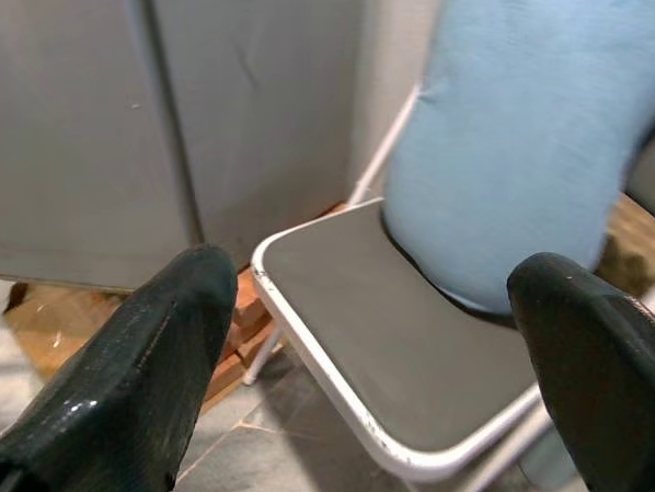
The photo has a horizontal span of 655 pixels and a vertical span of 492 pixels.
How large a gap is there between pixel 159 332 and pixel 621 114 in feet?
1.491

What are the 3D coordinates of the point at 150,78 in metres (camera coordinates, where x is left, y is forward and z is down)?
(0.213, 0.530, -0.202)

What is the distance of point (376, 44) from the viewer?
82.8 cm

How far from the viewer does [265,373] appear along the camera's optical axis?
3.022ft

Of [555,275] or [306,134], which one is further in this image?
[306,134]

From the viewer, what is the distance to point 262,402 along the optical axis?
0.881 meters

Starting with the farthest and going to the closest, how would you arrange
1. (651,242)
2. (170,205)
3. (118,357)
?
(170,205)
(651,242)
(118,357)

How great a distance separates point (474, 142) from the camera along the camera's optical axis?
491 millimetres

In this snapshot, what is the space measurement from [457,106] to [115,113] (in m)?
0.419

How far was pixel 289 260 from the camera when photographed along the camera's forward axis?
596 millimetres

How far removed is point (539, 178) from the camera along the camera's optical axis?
0.438 m

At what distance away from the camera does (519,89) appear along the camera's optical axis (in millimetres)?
450

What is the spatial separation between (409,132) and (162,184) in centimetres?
35.1

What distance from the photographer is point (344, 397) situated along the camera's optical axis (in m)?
0.452

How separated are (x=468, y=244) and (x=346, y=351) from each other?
0.184 meters

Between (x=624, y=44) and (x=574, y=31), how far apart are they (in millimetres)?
48

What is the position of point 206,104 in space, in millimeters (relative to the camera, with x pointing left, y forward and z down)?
(167, 606, -194)

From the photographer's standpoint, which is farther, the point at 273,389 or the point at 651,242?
the point at 273,389

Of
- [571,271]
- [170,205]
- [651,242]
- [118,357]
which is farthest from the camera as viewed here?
[170,205]

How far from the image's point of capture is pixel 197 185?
66.8 centimetres

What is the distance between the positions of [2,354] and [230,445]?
57.2cm

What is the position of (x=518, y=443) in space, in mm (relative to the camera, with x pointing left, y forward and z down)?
(-197, 447, 203)

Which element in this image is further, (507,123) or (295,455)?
(295,455)
